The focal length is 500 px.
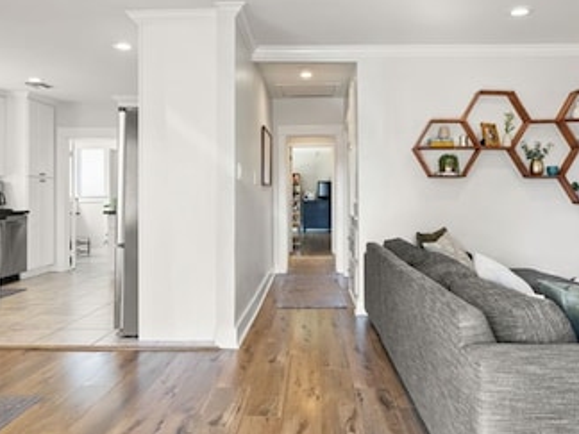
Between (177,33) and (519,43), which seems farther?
(519,43)

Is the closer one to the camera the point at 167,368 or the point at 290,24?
the point at 167,368

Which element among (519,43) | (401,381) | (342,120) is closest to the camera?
(401,381)

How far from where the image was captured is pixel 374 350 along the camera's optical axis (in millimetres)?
3509

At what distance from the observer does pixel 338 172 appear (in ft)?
23.7

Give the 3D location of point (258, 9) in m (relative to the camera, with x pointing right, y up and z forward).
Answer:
(-0.22, 1.52, 3.53)

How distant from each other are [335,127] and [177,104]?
3.88 m

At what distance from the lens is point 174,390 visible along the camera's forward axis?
288 centimetres

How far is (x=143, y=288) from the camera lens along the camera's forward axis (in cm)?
374

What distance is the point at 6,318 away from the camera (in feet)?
14.9

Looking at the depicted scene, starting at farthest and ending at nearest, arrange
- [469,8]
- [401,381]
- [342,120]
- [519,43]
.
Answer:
[342,120] > [519,43] > [469,8] > [401,381]

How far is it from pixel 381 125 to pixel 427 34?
886mm

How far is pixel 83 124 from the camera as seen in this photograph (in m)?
7.28

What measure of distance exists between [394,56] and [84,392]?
3589 mm

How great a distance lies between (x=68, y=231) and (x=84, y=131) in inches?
58.3

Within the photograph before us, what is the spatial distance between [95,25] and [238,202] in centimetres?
183

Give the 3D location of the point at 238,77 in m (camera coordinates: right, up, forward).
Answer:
(-0.39, 1.09, 3.79)

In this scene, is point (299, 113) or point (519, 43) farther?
point (299, 113)

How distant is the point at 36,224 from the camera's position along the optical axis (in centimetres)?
688

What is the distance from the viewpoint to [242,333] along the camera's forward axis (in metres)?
3.91

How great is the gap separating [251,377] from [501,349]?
5.95 ft

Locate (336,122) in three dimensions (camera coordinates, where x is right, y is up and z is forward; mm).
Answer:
(708, 1407, 7188)

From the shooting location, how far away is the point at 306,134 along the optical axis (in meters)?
7.24
